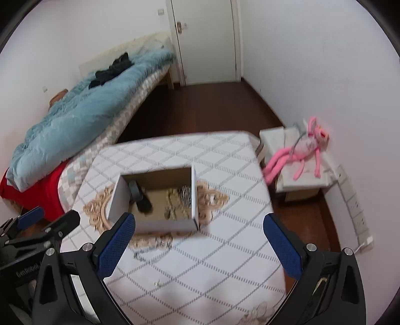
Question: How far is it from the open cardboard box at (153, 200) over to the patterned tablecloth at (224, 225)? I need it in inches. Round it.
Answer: 7 inches

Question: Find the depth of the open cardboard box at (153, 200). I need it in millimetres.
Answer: 348 millimetres

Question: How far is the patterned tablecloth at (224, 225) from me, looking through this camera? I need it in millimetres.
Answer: 295 millimetres

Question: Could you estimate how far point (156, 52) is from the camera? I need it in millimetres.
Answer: 1284 millimetres

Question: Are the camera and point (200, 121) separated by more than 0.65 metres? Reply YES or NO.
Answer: YES

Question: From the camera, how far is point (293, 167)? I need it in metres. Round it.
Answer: 0.66 metres

